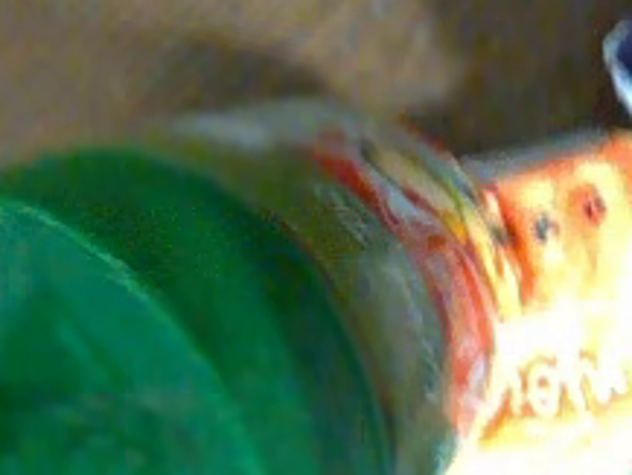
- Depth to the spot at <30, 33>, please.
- around 17.2 centimeters
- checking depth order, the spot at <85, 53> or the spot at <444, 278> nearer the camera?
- the spot at <444, 278>
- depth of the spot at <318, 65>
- around 17.0 centimeters
